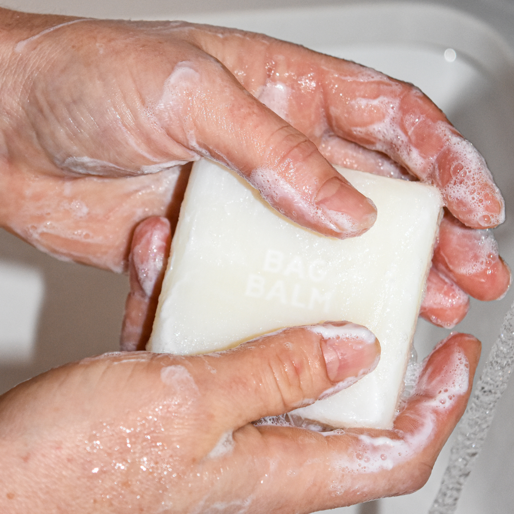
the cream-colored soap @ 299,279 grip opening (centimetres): 7.7
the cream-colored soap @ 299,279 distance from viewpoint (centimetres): 25.3
